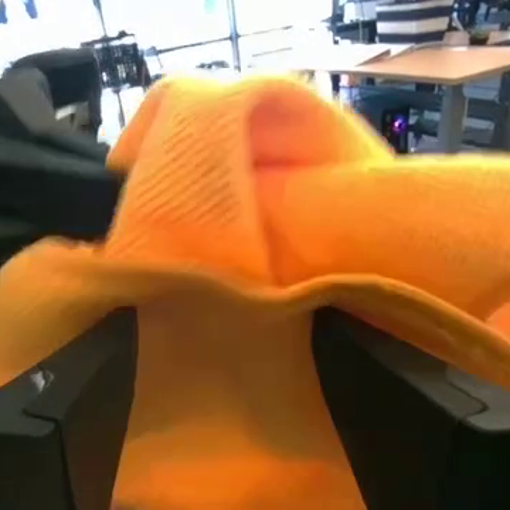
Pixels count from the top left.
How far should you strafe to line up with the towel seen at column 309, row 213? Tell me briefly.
Probably 1.4 cm right.

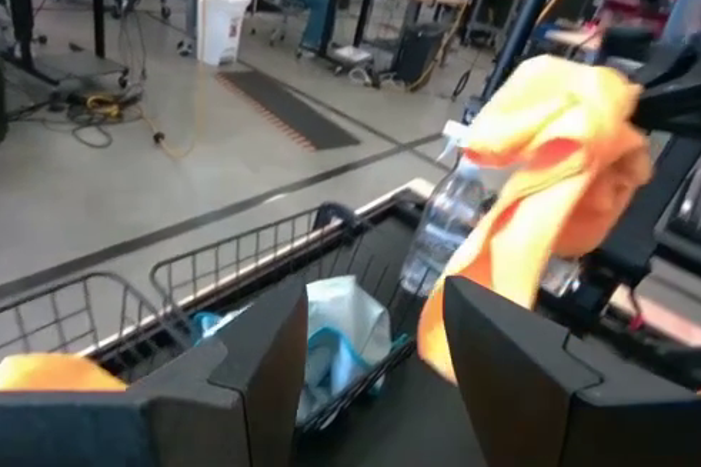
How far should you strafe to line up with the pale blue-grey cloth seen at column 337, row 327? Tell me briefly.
Probably 0.9 cm left.

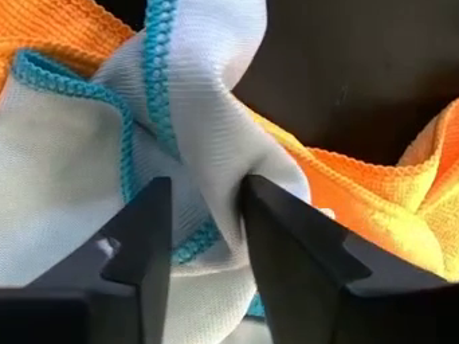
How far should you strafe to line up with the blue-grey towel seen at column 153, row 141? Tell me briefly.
Probably 1.6 cm left.

